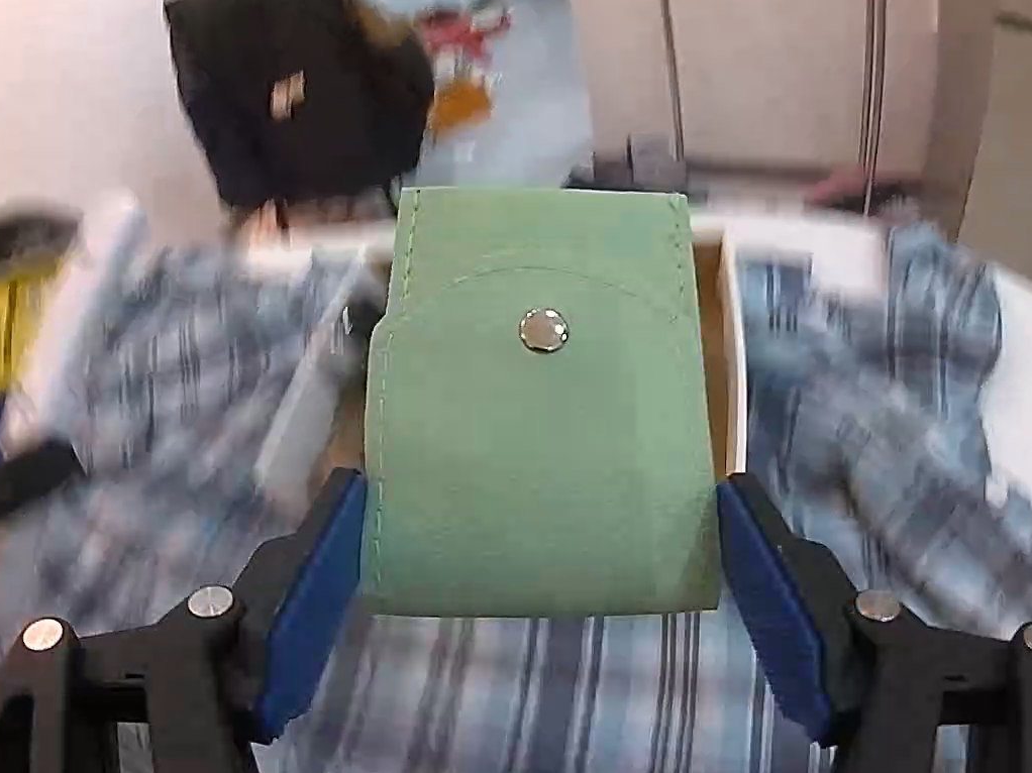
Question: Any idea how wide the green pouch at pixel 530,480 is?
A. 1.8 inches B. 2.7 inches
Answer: B

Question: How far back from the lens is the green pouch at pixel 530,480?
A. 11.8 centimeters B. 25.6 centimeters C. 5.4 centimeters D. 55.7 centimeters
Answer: A

